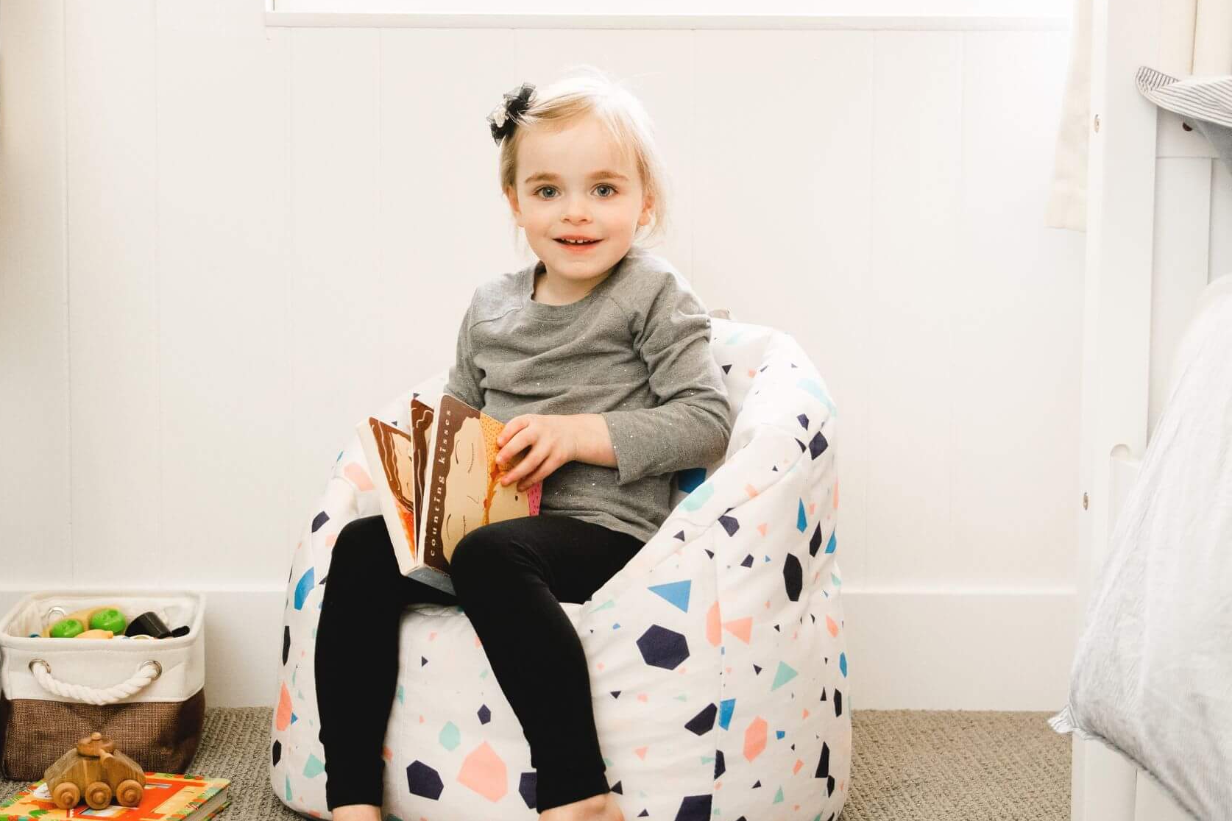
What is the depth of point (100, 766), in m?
1.425
